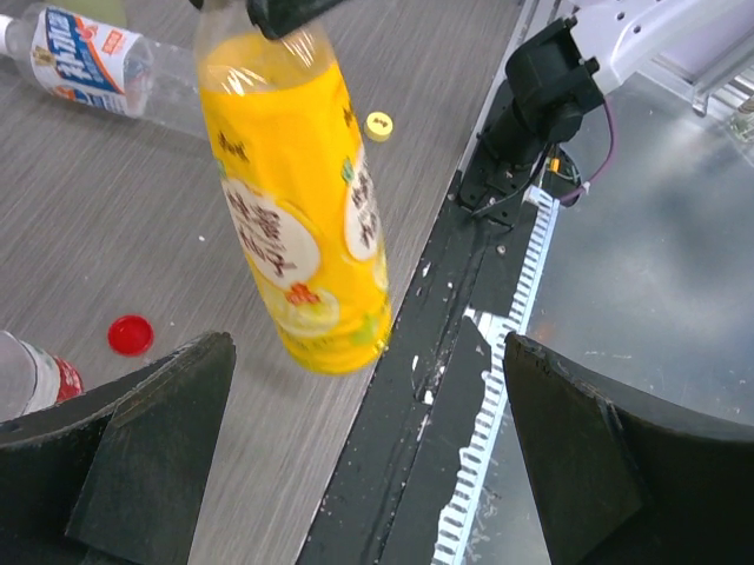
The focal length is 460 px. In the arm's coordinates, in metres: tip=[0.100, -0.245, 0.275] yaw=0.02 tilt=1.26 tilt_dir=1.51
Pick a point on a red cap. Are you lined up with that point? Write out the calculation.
Red cap: at (130, 334)
Spot straight below the gripper: (293, 418)
Error right in the image ≈ -0.132 m
Error up in the image ≈ 0.060 m
Image right, in the arm's axes = (cos(yaw), sin(yaw)) = (cos(0.02), sin(0.02)) = (1.000, 0.020)
Image up, in the arm's axes = (-sin(yaw), cos(yaw)) = (-0.020, 1.000)
Move = error right × image right + error up × image up = -0.132 × (1.000, 0.020) + 0.060 × (-0.020, 1.000) = (-0.133, 0.057) m
Goal = tip + move = (0.100, -0.245) + (-0.133, 0.057) = (-0.033, -0.188) m
Length of the move = √((-0.133)² + 0.057²) = 0.145 m
Lined up (within 0.02 m)? 0.145 ≥ 0.02, so no
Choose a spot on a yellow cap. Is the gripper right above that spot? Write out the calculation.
Yellow cap: at (378, 124)
Spot straight below the gripper: (293, 418)
Error right in the image ≈ 0.070 m
Error up in the image ≈ 0.303 m
Image right, in the arm's axes = (cos(yaw), sin(yaw)) = (cos(0.02), sin(0.02)) = (1.000, 0.020)
Image up, in the arm's axes = (-sin(yaw), cos(yaw)) = (-0.020, 1.000)
Move = error right × image right + error up × image up = 0.070 × (1.000, 0.020) + 0.303 × (-0.020, 1.000) = (0.064, 0.304) m
Goal = tip + move = (0.100, -0.245) + (0.064, 0.304) = (0.164, 0.059) m
Length of the move = √(0.064² + 0.304²) = 0.311 m
Lined up (within 0.02 m)? 0.311 ≥ 0.02, so no
